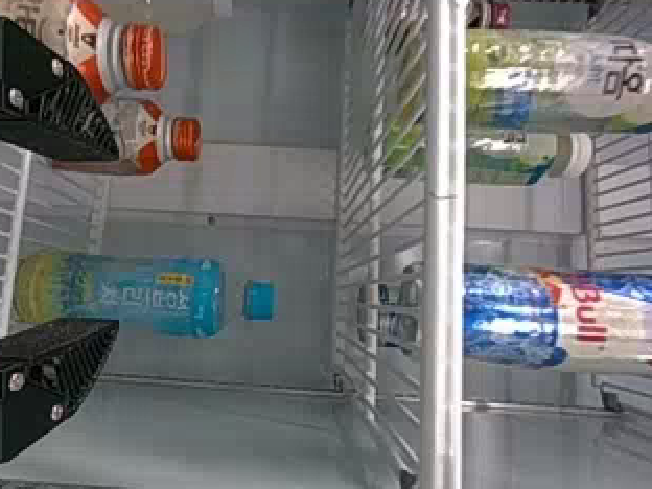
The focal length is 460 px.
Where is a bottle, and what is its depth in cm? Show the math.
Position in the image: (157, 138)
Edge pixels: (127, 101), (127, 174)
Size in the image = 174 - 101 = 73 px
True size ≈ 6.0 cm
Depth = focal length · true size / size in the image = 460 · 6.0 / 73 = 37.8 cm
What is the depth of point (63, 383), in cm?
14.9
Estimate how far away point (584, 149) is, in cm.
36.5
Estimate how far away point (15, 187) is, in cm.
36.7
